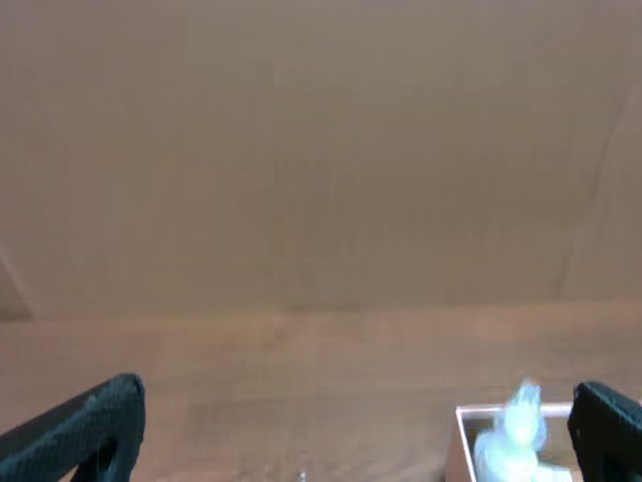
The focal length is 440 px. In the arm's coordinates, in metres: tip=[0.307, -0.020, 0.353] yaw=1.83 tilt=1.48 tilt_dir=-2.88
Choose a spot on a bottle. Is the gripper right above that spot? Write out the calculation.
Bottle: pixel (518, 435)
Going straight down, the gripper lands: below the image
Offset right in the image ≈ 0.114 m
Offset up in the image ≈ 0.125 m
Image right, in the arm's axes = (cos(yaw), sin(yaw)) = (cos(1.83), sin(1.83)) = (-0.256, 0.967)
Image up, in the arm's axes = (-sin(yaw), cos(yaw)) = (-0.967, -0.256)
Move = offset right × image right + offset up × image up = 0.114 × (-0.256, 0.967) + 0.125 × (-0.967, -0.256) = (-0.150, 0.078) m
Goal = tip + move = (0.307, -0.020) + (-0.150, 0.078) = (0.157, 0.058) m
Length of the move = √((-0.150)² + 0.078²) = 0.169 m
Lined up (within 0.02 m)? 0.169 ≥ 0.02, so no
